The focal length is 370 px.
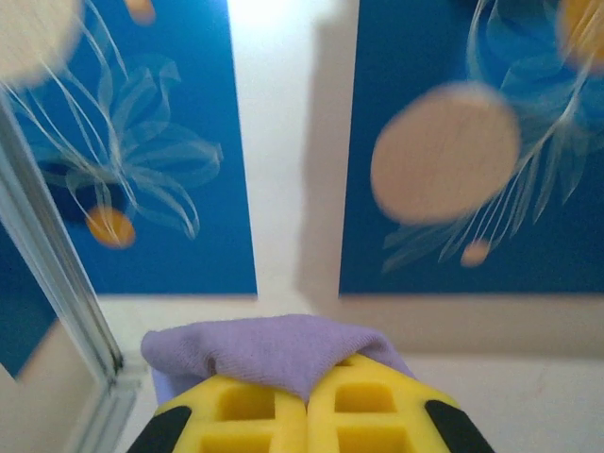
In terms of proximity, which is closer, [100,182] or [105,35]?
[105,35]

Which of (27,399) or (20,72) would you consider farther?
(27,399)

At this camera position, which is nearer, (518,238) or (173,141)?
(173,141)

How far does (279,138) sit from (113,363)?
19.87 inches

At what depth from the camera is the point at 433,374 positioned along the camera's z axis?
1.974 feet

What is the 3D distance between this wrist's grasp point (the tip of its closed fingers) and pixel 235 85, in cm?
35.1

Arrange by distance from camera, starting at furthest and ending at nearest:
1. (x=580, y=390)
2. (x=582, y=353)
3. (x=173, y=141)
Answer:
(x=582, y=353) → (x=580, y=390) → (x=173, y=141)

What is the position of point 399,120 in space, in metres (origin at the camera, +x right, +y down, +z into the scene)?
(0.107, -0.116, 0.407)

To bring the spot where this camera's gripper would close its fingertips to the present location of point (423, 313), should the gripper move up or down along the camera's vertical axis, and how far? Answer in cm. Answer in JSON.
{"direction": "down", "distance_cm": 10.5}

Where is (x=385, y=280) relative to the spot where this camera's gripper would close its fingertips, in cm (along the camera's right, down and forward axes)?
(12.1, 4.6, 45.5)

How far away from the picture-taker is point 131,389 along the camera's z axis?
606 millimetres

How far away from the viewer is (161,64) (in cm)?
37.3

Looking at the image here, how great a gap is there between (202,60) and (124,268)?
1.059ft

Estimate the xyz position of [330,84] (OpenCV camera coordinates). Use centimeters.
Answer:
(2.9, -14.7, 38.5)

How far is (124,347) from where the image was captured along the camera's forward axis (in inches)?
25.31

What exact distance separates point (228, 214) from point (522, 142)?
361mm

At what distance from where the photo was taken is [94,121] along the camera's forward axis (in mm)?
408

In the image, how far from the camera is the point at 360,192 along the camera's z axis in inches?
18.14

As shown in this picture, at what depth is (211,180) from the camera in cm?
45.2

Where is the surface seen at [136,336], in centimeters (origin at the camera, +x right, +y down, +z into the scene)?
(-28.1, 18.7, 62.4)

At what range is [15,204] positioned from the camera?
1.424 feet

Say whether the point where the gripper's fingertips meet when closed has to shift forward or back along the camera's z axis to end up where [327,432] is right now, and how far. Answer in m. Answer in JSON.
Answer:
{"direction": "back", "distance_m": 0.038}

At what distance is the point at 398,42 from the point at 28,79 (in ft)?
1.246

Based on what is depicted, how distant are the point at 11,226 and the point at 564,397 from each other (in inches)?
31.87

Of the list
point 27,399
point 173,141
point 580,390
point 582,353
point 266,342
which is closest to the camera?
point 266,342

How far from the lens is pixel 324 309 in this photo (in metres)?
0.584

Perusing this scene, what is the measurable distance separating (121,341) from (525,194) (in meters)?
0.658
